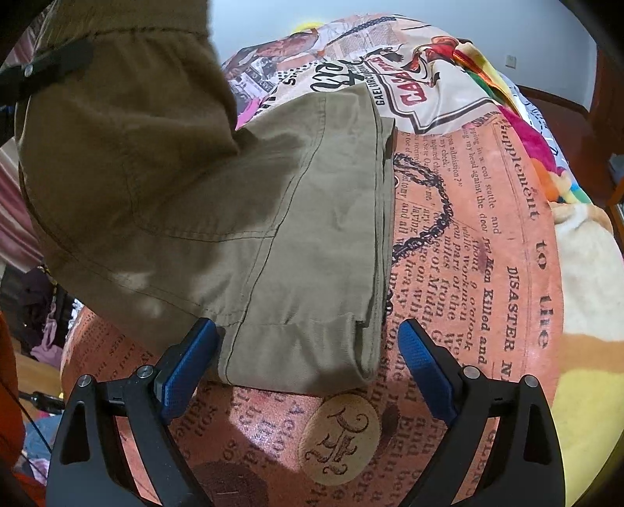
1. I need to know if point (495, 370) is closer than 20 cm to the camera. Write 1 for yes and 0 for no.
1
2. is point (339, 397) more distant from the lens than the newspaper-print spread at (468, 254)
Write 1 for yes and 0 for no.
0
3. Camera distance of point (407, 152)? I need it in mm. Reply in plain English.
In this image, the depth of point (407, 152) is roughly 247 mm.
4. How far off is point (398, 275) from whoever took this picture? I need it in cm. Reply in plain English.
The estimated depth of point (398, 275) from the camera is 13.0 cm.
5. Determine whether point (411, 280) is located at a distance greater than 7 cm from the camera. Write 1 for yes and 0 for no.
1
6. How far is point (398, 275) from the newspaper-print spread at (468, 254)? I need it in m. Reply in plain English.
The real-world distance between point (398, 275) and the newspaper-print spread at (468, 254) is approximately 0.063 m.
